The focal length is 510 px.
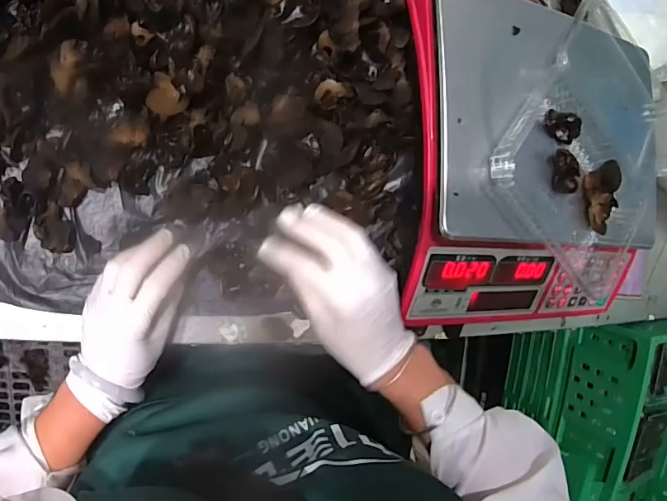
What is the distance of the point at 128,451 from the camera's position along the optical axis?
1.089 ft

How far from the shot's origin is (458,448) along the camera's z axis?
1.226 feet

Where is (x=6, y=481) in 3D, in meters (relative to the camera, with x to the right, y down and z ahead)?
(-0.246, 0.182, 0.303)

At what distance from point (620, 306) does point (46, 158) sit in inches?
26.80

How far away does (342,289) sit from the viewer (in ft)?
1.226

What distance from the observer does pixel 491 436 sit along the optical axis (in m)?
0.373

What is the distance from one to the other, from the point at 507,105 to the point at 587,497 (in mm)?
611

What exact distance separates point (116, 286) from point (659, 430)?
103.0cm

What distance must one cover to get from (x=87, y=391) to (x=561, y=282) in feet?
1.518

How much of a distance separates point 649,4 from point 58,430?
36.03 inches

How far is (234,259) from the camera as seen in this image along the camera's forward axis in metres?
0.444

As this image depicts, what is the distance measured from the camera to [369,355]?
1.275 feet

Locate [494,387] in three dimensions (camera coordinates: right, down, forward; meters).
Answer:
(0.321, 0.261, 0.932)

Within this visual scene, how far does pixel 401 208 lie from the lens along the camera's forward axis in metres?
0.481

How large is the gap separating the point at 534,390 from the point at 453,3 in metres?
0.651

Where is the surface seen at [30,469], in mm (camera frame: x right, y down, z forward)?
(-226, 171, 312)

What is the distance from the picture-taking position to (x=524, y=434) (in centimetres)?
37.6

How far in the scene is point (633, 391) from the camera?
1.937ft
